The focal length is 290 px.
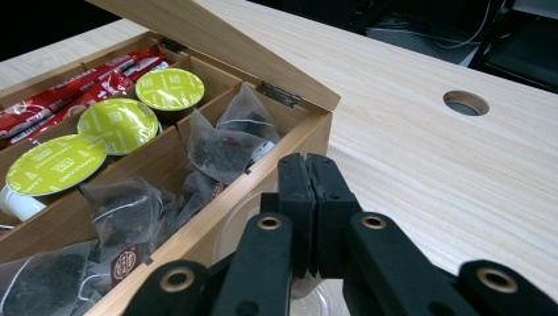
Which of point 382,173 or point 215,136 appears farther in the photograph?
point 382,173

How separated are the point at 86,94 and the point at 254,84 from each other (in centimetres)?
13.4

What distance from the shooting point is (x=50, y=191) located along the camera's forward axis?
0.155 meters

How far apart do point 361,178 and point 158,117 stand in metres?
0.183

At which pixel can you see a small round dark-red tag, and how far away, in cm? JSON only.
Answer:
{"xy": [124, 263], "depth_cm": 15.7}

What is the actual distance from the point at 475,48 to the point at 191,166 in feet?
6.873

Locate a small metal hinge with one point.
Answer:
(275, 94)

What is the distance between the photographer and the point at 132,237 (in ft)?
0.550

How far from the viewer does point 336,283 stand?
7.76 inches

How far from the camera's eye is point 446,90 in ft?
1.174

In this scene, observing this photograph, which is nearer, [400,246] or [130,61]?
[400,246]

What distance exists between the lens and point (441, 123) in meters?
0.316

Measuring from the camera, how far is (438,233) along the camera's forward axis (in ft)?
0.740

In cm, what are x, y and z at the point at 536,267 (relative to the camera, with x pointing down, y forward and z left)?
(8.0, 20.7, -18.8)

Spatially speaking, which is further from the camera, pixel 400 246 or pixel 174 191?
pixel 174 191

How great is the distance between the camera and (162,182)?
0.693 feet

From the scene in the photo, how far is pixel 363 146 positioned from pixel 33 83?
0.301 m

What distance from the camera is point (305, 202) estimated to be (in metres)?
0.079

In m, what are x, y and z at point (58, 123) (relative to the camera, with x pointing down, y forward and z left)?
(-0.025, 0.203, 0.157)
